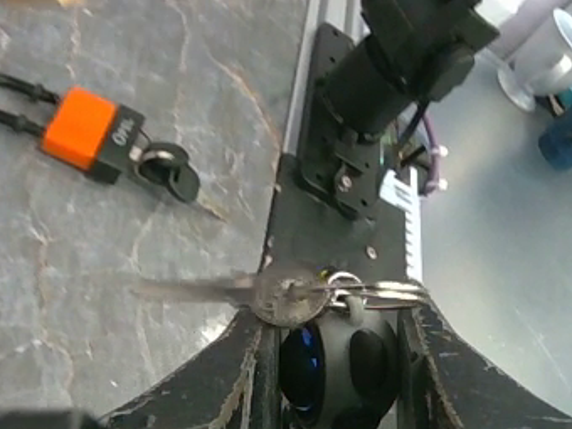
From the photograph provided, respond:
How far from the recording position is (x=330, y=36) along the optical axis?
57.0 centimetres

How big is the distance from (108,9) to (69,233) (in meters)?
0.18

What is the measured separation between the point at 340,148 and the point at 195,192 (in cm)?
13.8

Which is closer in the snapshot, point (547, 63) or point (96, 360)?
point (96, 360)

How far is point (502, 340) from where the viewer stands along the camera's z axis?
0.50 meters

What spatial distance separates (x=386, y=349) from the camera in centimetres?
12.2

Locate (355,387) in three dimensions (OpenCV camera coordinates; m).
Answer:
(0.013, 0.032, 0.120)

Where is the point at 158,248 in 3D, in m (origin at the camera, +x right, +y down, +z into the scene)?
(-0.068, 0.018, 0.365)

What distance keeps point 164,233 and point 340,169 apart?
15.1 cm

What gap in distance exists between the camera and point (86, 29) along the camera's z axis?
0.42 meters

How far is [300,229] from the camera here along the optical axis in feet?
1.43

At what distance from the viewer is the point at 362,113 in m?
0.49

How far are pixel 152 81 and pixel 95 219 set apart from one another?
11.9 cm

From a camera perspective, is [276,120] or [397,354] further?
[276,120]

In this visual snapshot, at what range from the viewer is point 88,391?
0.30 meters

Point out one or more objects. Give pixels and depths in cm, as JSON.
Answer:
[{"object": "key", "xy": [283, 296], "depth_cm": 12.8}]

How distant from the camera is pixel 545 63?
70.7cm

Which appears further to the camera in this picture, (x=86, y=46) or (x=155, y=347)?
(x=86, y=46)
